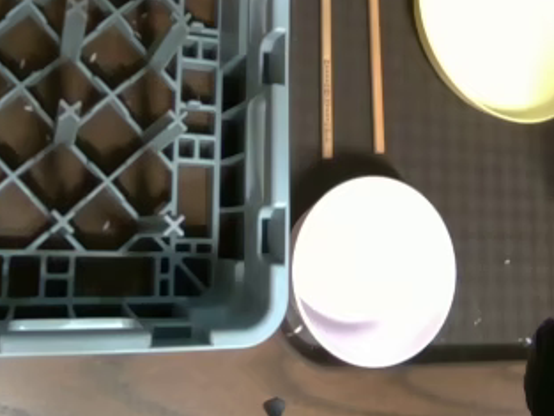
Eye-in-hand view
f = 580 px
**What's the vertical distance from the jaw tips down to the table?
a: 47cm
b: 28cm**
b

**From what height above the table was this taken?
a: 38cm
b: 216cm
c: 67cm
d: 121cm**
a

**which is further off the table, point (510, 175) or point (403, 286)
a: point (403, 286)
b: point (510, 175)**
a

